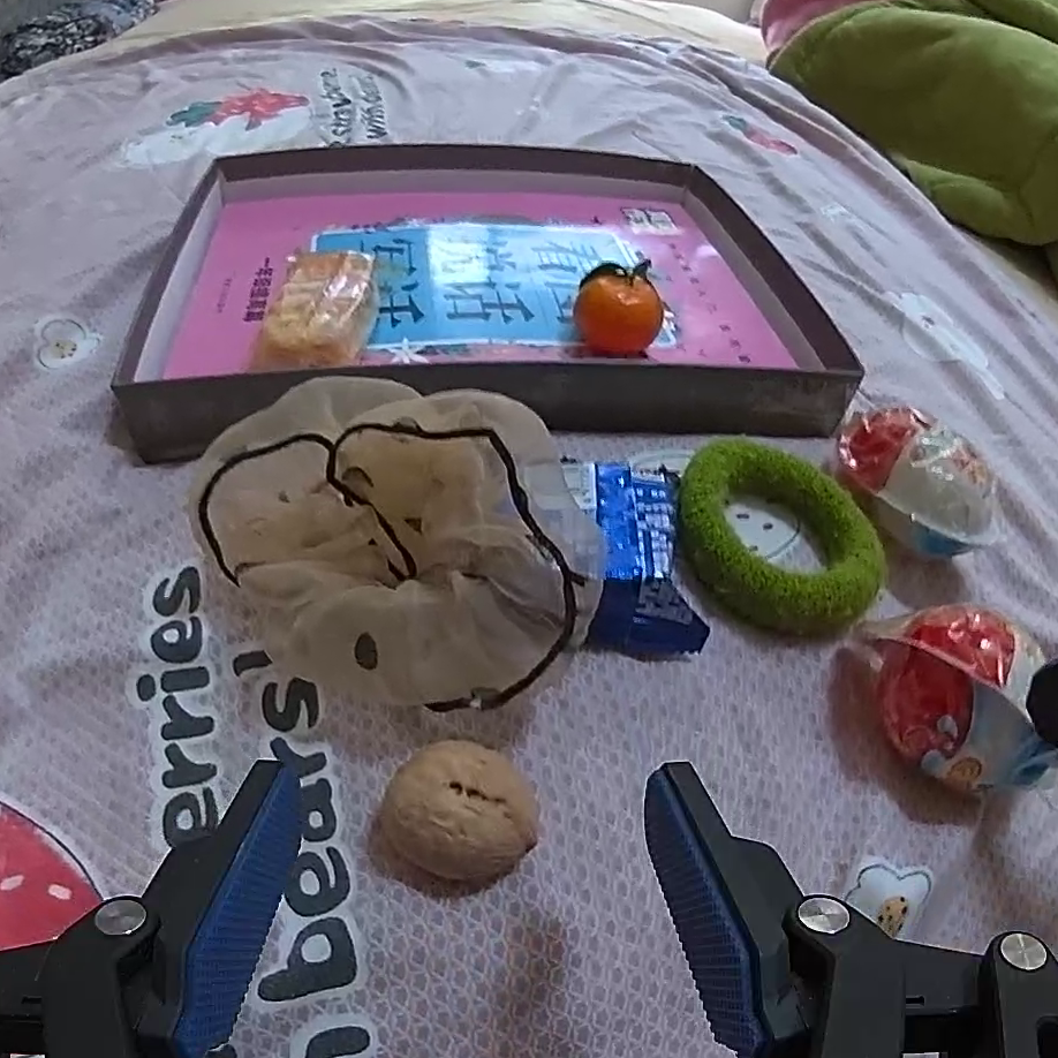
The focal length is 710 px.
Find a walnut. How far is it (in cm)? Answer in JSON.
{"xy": [453, 810], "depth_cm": 14.5}
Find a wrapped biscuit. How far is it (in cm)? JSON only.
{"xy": [316, 307], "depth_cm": 25.7}
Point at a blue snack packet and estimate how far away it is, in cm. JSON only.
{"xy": [636, 564], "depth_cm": 18.9}
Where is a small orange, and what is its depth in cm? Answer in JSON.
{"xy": [613, 312], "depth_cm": 27.8}
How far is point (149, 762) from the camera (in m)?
0.17
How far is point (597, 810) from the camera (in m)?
0.17
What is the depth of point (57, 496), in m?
0.22
